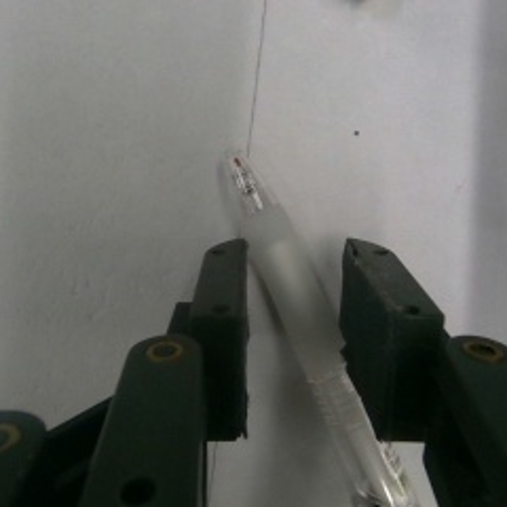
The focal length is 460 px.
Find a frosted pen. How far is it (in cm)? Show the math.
Pixel: (279, 258)
Edge pixels: (292, 343), (334, 324)
Size in the image = √((334 − 292)² + (343 − 324)²) = 46 px
True size ≈ 1.1 cm
Depth = focal length × true size ÷ size in the image = 460 × 1.1 ÷ 46 = 11.0 cm
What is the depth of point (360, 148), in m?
0.11
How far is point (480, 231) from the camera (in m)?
0.12
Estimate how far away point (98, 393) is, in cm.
10.9
